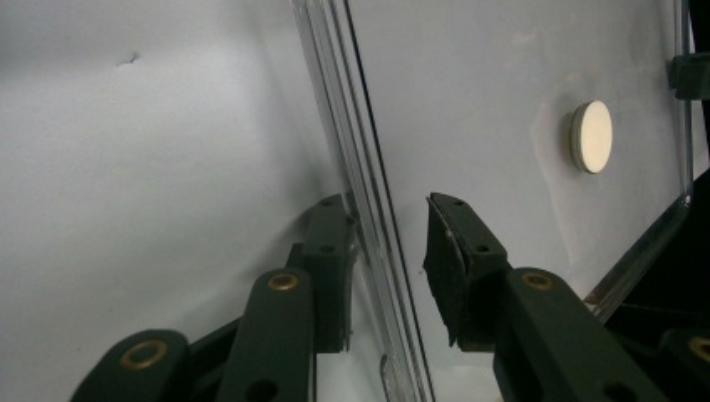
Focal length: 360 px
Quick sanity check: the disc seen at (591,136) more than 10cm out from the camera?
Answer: Yes.
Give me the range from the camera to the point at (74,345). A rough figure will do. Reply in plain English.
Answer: Approximately 7cm.
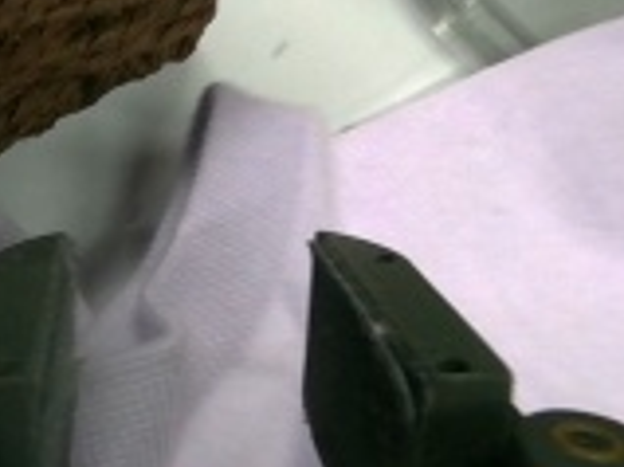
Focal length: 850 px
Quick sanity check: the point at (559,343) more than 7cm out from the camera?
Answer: Yes.
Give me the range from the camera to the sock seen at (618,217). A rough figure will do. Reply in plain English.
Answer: Approximately 18cm.
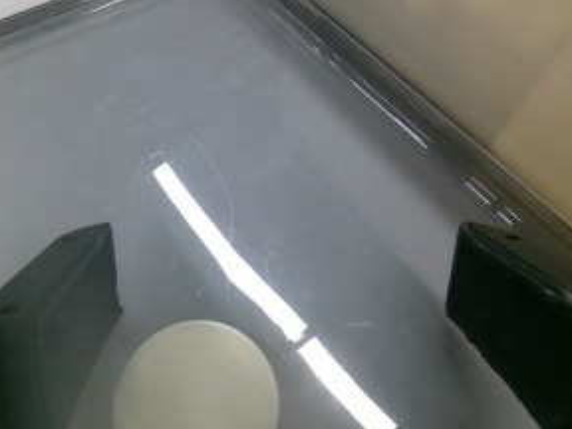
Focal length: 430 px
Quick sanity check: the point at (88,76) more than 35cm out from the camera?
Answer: No.
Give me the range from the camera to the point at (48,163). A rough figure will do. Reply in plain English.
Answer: Approximately 12cm.
